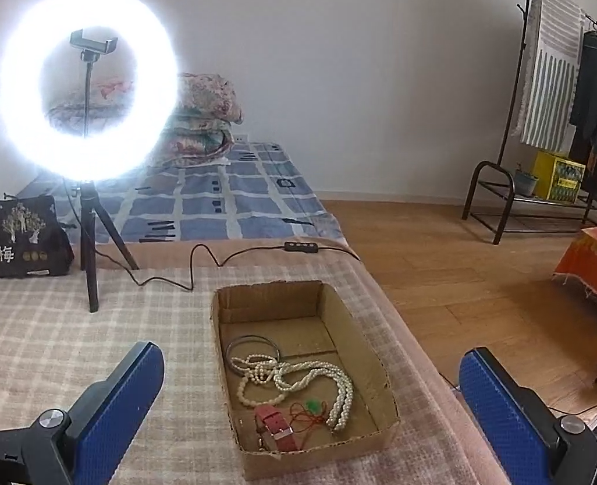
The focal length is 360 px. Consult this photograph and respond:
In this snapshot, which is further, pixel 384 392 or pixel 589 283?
pixel 589 283

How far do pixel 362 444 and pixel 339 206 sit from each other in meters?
1.653

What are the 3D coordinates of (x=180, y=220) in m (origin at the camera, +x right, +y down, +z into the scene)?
(-0.295, -0.055, 0.860)

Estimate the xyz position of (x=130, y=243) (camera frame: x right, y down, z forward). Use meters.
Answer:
(-0.350, 0.002, 0.688)

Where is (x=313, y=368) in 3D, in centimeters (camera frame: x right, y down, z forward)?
(2.0, 16.4, 44.8)

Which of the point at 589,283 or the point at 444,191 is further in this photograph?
the point at 444,191

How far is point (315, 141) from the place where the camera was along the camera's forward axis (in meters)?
1.809

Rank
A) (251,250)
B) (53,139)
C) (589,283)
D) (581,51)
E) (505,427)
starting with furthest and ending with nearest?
1. (581,51)
2. (589,283)
3. (251,250)
4. (53,139)
5. (505,427)

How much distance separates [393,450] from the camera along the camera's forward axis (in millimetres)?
345

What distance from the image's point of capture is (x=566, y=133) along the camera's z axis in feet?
5.905

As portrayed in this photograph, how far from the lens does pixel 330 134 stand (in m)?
1.807

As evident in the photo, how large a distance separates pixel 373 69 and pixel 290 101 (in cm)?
46.7

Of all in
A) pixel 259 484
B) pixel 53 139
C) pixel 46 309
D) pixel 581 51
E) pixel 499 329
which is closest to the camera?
pixel 259 484

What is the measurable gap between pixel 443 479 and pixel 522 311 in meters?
1.108

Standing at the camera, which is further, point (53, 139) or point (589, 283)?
point (589, 283)

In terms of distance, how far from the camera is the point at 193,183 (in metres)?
1.099

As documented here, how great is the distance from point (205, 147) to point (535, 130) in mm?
1696

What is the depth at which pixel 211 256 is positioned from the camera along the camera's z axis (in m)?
0.680

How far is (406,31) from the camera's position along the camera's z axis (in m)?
1.592

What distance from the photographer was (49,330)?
43.4 cm

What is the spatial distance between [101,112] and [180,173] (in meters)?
0.371

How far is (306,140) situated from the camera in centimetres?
179.6

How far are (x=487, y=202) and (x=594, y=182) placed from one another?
0.820m
